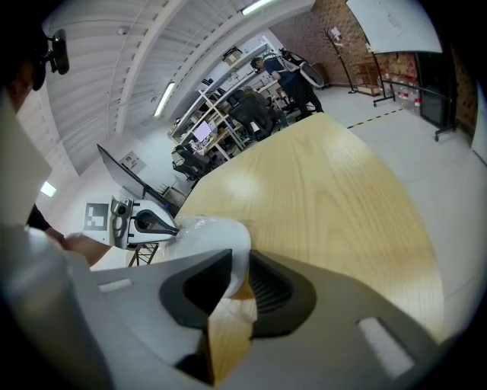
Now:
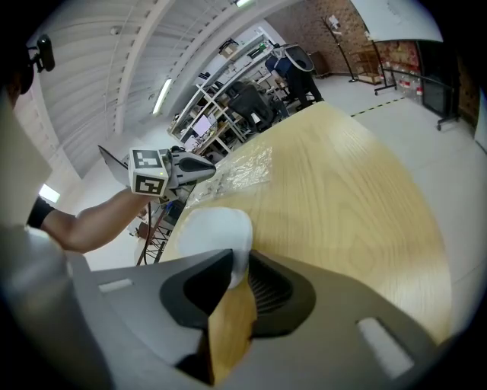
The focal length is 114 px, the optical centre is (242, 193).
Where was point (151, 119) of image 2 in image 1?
[152, 121]
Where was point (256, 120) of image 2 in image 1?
[255, 129]
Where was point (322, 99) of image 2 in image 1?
[321, 110]
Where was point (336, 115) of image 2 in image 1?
[333, 127]
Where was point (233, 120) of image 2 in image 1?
[233, 128]
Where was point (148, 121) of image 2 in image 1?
[149, 123]
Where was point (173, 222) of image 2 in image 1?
hidden
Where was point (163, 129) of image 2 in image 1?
[164, 132]
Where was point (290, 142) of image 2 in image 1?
[286, 153]
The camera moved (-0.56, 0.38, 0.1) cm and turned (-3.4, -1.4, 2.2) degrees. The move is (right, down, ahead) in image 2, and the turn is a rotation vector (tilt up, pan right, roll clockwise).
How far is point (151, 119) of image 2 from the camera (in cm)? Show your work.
Same point in image 1: (152, 121)
Lens distortion: too large to triangulate
Depth by eye ~ 278.1 cm
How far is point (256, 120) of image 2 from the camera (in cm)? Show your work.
Same point in image 1: (255, 129)
Lens distortion: too large to triangulate
Depth by eye ~ 158.4 cm
